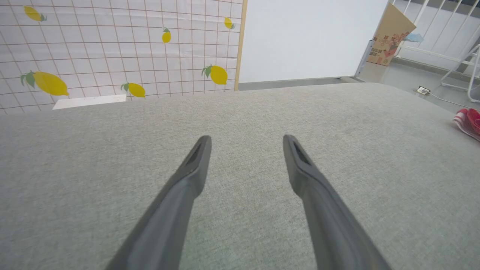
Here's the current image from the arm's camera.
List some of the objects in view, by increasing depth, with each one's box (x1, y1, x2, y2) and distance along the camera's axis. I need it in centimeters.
white board: [52, 94, 126, 110]; 61.5 cm
white board: [239, 0, 388, 83]; 104.4 cm
power strip: [415, 86, 430, 96]; 168.8 cm
cardboard box: [367, 3, 416, 66]; 203.5 cm
blue plastic bag: [404, 33, 424, 42]; 246.5 cm

